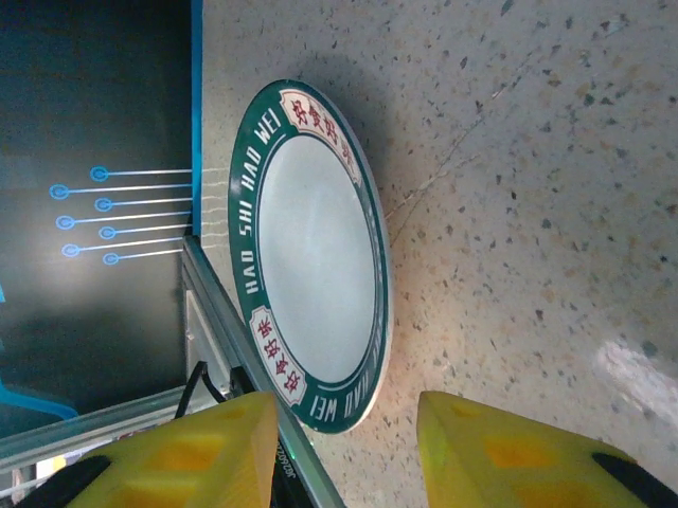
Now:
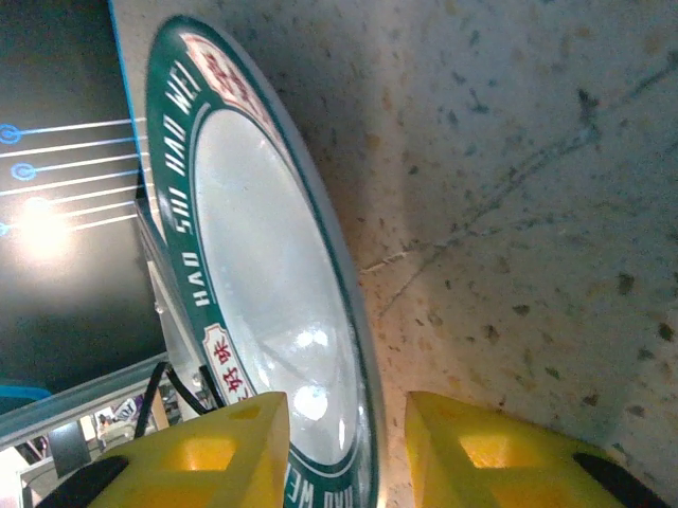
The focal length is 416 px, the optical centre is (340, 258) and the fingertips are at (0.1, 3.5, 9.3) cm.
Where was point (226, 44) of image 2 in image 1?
[313, 92]
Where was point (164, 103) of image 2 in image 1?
[251, 138]
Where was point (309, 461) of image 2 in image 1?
[332, 385]
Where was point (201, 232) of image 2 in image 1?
[260, 232]
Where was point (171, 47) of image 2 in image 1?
[268, 99]
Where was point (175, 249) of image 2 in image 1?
[236, 249]
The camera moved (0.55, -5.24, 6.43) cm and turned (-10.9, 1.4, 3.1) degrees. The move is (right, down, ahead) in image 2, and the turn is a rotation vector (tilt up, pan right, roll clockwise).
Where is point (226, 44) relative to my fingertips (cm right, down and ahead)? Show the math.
Match in image 1: (313, 92)
Lens distortion: small
Without the rotation = (313, 92) rotated by (10.9, -1.4, -3.1) degrees = (287, -7)
Shift in x = 287 − 226 = 61 px
Pixels from centre = 287 − 340 = -53 px
Depth = (focal length × move right − pixels from centre × move ahead) / shift = (416 × 0.55 − (-53) × 6.43) / 61 = (228.8 − (-340.79)) / 61 = 569.59 / 61 = 9.3 cm
Right of the camera = (x − centre x) × depth / focal length = (226 − 340) × 9.3 / 416 = -2.5 cm
Down from the camera = (y − centre y) × depth / focal length = (44 − 258) × 9.3 / 416 = -4.8 cm
Offset = (right, down, depth) − fingertips = (-2.5, -4.8, 9.3) − (0.1, 3.5, 9.3) = (-2.6, -8.3, 0.0) cm
Between the fingers? no
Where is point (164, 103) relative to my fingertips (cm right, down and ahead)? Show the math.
Match in image 1: (251, 138)
Lens distortion: small
Without the rotation = (251, 138) rotated by (10.9, -1.4, -3.1) degrees = (224, 51)
Shift in x = 224 − 164 = 60 px
Pixels from centre = 224 − 340 = -116 px
Depth = (focal length × move right − pixels from centre × move ahead) / shift = (416 × 0.55 − (-116) × 6.43) / 60 = (228.8 − (-745.88)) / 60 = 974.68 / 60 = 16.2 cm
Right of the camera = (x − centre x) × depth / focal length = (164 − 340) × 16.2 / 416 = -6.9 cm
Down from the camera = (y − centre y) × depth / focal length = (103 − 258) × 16.2 / 416 = -6.0 cm
Offset = (right, down, depth) − fingertips = (-6.9, -6.0, 16.2) − (0.1, 3.5, 9.3) = (-7.0, -9.5, 6.9) cm
Between the fingers? no
